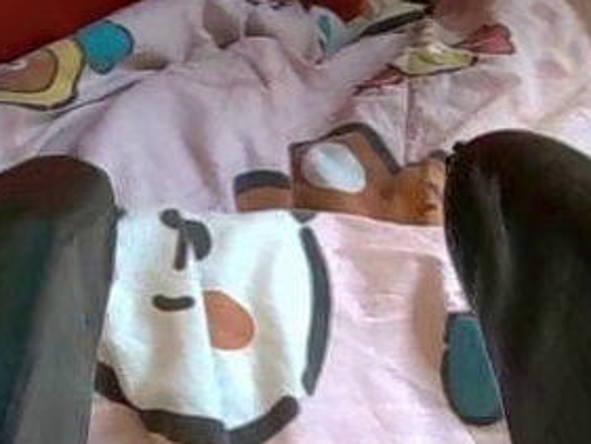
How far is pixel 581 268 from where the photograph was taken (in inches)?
2.74

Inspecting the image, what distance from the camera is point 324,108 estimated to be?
56.8cm

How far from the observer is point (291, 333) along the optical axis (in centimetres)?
35.0

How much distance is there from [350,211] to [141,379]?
210 millimetres

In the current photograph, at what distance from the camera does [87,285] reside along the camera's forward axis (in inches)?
3.19

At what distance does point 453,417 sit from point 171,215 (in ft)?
0.496

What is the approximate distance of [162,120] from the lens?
0.472 meters

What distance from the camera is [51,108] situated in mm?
452

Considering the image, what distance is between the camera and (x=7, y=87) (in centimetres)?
44.8

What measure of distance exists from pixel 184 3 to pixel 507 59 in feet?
0.728

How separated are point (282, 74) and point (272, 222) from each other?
212mm

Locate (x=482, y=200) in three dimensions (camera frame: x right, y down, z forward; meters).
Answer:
(0.020, -0.002, 0.093)

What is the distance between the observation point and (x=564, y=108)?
0.563 m

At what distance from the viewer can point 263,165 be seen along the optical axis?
1.603ft

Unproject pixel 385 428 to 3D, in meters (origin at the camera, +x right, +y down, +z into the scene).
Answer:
(0.037, 0.087, 0.347)

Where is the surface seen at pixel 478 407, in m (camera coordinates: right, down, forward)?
(0.080, 0.082, 0.365)
